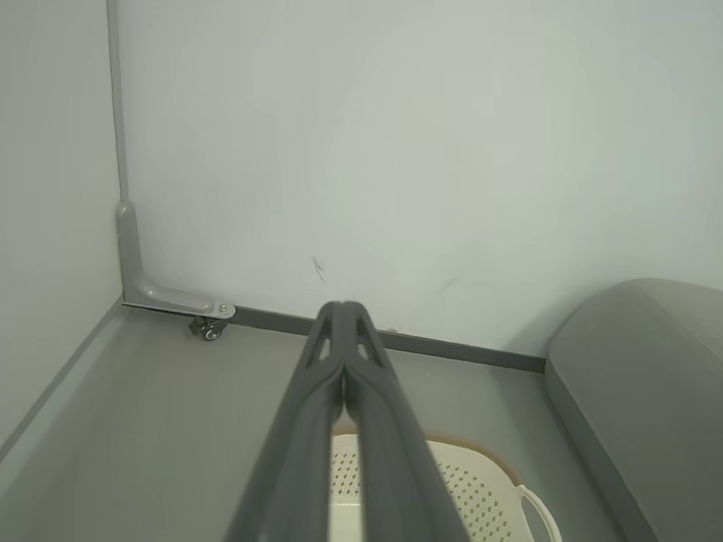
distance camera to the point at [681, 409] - 50.6 cm
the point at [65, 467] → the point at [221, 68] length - 56.2 cm
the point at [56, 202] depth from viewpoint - 39.0 cm
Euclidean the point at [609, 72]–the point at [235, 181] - 58.0 cm
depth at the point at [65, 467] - 44.0 cm
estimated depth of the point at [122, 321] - 64.2 cm
